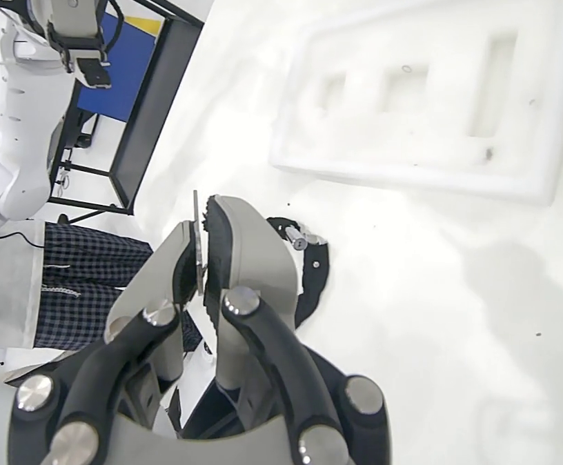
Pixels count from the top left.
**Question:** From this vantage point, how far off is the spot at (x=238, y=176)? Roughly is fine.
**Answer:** Looks like 0.59 meters.

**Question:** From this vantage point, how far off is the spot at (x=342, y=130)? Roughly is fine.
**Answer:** Looks like 0.42 meters.

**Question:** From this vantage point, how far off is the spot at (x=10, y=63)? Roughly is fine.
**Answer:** Looks like 0.33 meters.

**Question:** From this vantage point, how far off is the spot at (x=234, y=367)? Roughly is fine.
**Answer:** Looks like 0.09 meters.

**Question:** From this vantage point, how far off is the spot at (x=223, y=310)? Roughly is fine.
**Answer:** Looks like 0.08 meters.

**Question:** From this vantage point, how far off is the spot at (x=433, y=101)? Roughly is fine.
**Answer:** Looks like 0.36 meters.

